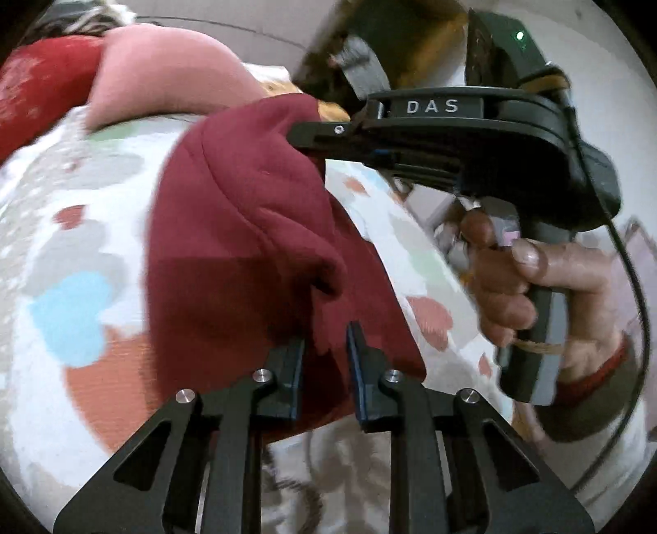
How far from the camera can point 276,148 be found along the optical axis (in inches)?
5.46

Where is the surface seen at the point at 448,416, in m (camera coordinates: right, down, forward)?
(0.038, 0.046, 0.062)

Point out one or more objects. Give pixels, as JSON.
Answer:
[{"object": "heart-print bedspread", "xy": [82, 229]}]

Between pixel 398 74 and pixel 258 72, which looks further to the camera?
pixel 398 74

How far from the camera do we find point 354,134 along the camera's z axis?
117mm

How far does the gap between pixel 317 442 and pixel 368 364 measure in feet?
0.42

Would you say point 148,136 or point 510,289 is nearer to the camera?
point 510,289

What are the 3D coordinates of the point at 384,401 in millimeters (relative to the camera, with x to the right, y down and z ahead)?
(18, 41, 70)

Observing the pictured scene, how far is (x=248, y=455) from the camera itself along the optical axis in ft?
0.15

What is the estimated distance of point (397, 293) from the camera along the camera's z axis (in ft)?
1.08

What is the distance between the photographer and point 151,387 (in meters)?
0.13

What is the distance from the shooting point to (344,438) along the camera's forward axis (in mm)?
175

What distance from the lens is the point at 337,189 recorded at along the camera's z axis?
430 mm

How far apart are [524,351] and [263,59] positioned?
2162 millimetres

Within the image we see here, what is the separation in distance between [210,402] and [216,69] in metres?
0.54

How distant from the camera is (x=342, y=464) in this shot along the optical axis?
158 millimetres

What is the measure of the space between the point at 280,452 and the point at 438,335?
25.4 cm

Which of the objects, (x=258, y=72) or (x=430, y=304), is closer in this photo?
(x=430, y=304)
